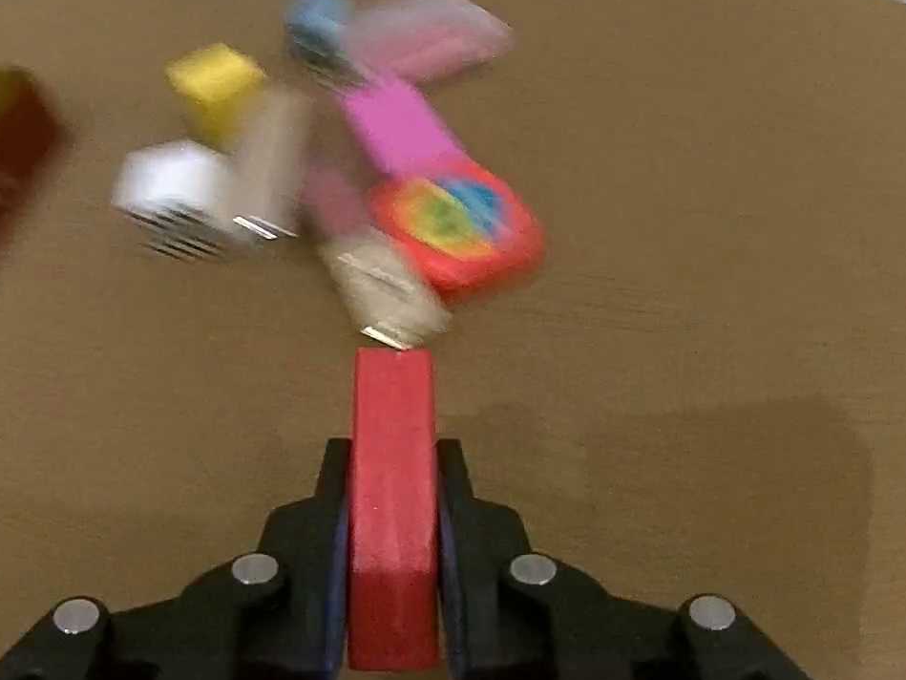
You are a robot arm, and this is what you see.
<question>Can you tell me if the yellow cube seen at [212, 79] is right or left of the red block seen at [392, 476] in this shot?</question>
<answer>left</answer>
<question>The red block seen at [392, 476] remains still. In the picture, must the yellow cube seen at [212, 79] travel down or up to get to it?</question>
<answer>down</answer>
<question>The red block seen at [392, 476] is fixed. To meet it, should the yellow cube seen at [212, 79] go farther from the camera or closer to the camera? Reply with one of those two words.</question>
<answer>closer</answer>
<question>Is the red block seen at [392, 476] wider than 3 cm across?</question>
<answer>no</answer>
